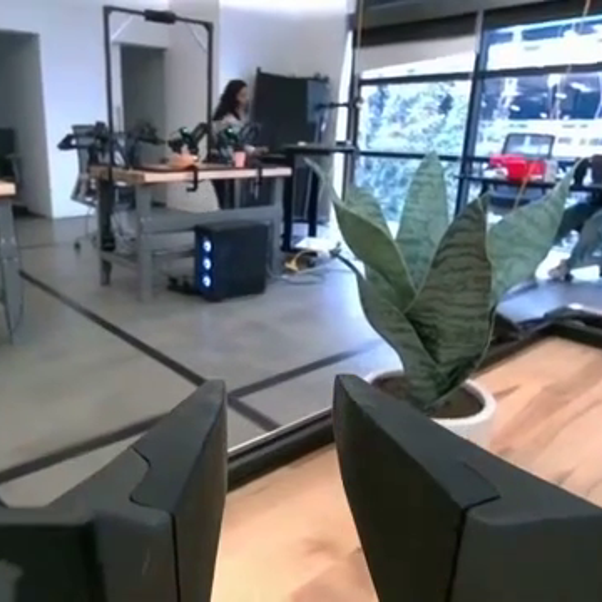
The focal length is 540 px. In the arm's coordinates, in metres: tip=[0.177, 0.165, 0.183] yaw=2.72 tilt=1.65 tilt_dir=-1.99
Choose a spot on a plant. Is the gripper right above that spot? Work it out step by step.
Plant: pixel (432, 285)
Where the gripper would land: below the picture
Error right in the picture: about 0.116 m
Error up in the picture: about 0.226 m
Picture right, in the arm's axes = (cos(yaw), sin(yaw)) = (cos(2.72), sin(2.72)) = (-0.912, 0.409)
Picture up, in the arm's axes = (-sin(yaw), cos(yaw)) = (-0.409, -0.912)
Move = error right * picture right + error up * picture up = 0.116 * (-0.912, 0.409) + 0.226 * (-0.409, -0.912) = (-0.198, -0.159) m
Target = tip + move = (0.177, 0.165) + (-0.198, -0.159) = (-0.021, 0.006) m
Length of the move = sqrt((-0.198)^2 + (-0.159)^2) = 0.254 m
Lined up (within 0.02 m)? 0.254 >= 0.02, so no
